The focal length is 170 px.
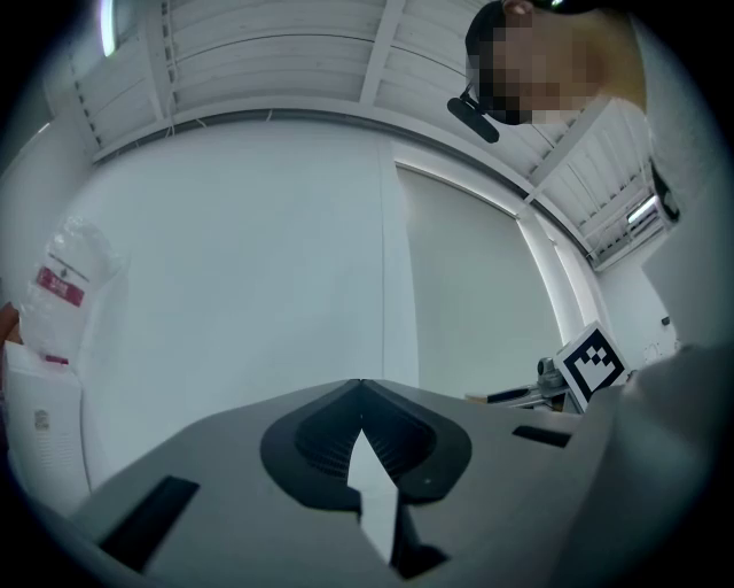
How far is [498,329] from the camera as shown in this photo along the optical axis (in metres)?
0.775

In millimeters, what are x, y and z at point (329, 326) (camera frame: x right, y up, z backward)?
(-90, -77, -403)

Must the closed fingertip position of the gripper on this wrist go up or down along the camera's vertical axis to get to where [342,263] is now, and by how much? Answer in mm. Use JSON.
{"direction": "up", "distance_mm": 142}

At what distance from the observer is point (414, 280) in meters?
0.755

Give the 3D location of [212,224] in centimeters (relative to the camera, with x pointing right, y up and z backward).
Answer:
(-51.4, 23.3, -43.7)

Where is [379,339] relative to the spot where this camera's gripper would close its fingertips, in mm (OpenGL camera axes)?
(21, -57, -307)

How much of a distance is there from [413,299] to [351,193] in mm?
485

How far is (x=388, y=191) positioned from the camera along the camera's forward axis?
697 millimetres

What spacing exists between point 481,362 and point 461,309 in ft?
0.850

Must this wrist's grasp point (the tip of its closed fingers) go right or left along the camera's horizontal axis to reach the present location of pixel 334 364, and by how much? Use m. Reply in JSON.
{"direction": "left", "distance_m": 0.083}

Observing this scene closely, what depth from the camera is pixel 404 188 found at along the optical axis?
107.0 cm

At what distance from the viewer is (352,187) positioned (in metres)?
0.652

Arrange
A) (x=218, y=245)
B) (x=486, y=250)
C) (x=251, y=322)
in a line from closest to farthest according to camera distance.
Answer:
(x=251, y=322) < (x=218, y=245) < (x=486, y=250)

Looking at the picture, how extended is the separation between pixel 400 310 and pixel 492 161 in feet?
5.822

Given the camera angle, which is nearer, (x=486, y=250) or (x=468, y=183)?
(x=486, y=250)

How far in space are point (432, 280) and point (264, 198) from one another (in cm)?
78.4

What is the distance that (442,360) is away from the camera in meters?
0.626

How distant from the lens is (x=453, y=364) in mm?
629

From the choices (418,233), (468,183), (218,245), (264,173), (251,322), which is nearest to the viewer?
(251,322)

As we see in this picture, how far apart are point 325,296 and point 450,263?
71.9 cm

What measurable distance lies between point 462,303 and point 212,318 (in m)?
0.946

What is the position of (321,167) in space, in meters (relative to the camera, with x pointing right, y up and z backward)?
(-0.212, 0.591, -0.681)

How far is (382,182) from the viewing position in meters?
0.724

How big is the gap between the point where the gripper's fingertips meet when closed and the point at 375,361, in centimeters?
30.2

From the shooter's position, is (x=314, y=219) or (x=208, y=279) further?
(x=314, y=219)

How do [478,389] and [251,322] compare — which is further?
[478,389]

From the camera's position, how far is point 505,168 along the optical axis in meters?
1.161
